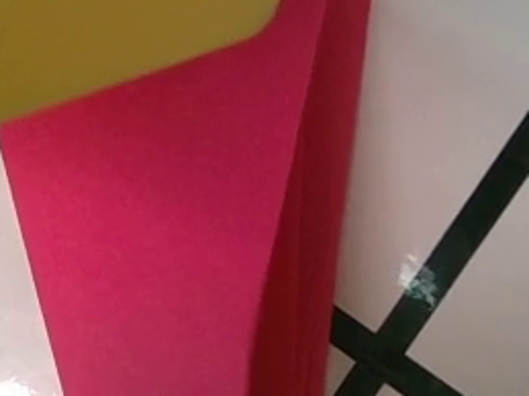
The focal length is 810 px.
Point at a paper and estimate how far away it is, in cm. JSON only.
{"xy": [182, 192], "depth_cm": 9.4}
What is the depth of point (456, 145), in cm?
9.1
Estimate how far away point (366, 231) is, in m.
0.095
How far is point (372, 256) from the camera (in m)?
0.094
